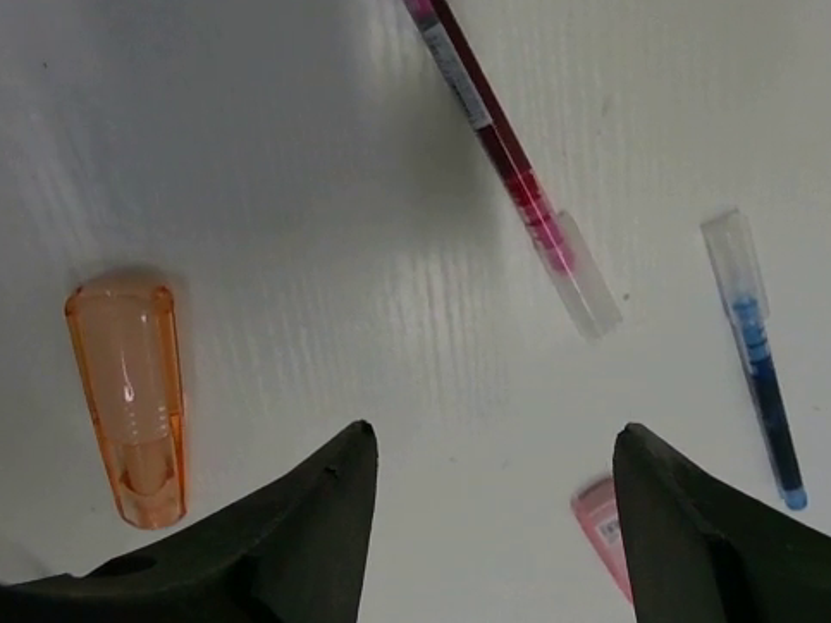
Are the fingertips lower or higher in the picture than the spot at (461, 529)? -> higher
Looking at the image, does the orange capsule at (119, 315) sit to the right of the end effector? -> nope
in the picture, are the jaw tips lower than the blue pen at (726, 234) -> yep
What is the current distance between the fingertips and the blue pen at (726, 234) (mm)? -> 132 mm
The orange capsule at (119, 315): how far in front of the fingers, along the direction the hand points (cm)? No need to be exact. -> 5 cm
